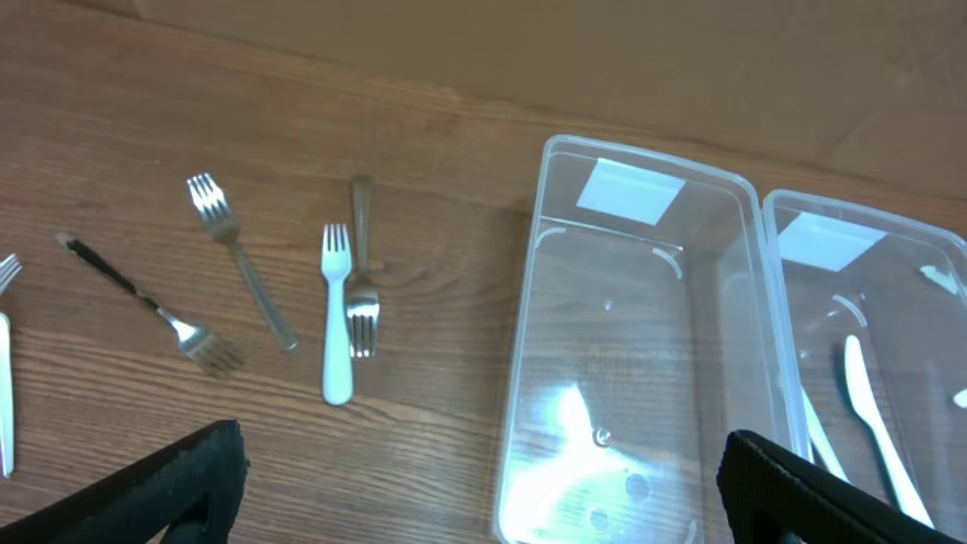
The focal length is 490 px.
lateral move to align with the white plastic fork at (x=337, y=256) = Left: 12.9 cm
the metal fork at (x=209, y=198) lateral offset from jaws = Left: 24.4 cm
the white plastic fork at (x=337, y=256) camera depth = 42.8 cm
